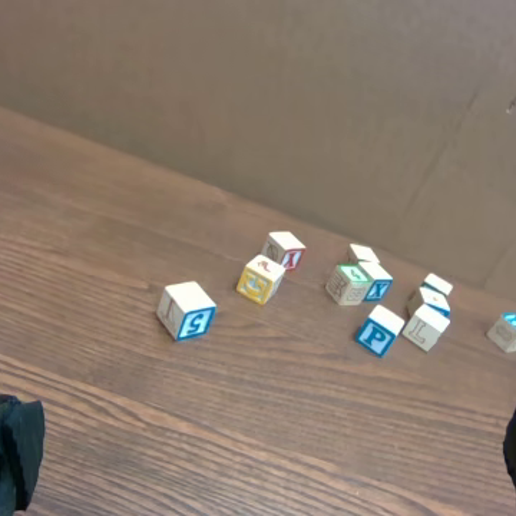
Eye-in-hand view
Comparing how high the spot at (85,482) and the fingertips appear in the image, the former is lower.
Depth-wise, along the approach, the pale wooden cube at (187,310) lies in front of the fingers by 9 inches.
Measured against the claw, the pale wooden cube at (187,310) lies left.
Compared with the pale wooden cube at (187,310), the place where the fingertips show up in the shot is lower.
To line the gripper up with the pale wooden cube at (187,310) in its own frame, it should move 2 inches to the left and 4 inches down.
